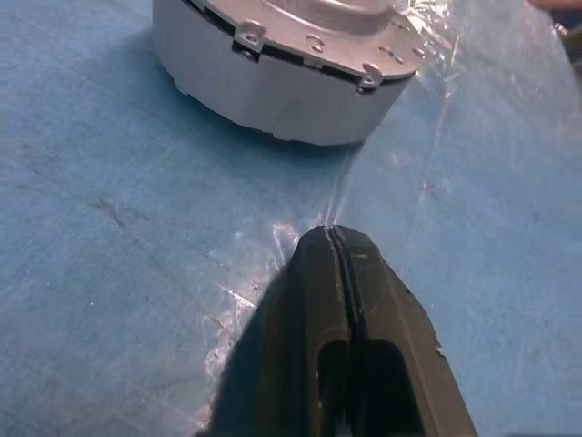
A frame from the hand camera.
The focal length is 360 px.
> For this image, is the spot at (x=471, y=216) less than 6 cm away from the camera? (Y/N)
N.
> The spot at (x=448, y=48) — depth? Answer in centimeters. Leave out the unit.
23.5
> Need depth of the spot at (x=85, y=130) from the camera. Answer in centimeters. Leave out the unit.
9.4
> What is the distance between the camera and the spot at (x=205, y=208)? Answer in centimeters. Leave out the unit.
9.5
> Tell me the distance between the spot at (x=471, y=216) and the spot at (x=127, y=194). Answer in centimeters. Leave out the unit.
12.2
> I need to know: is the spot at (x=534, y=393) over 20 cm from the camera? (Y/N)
N.
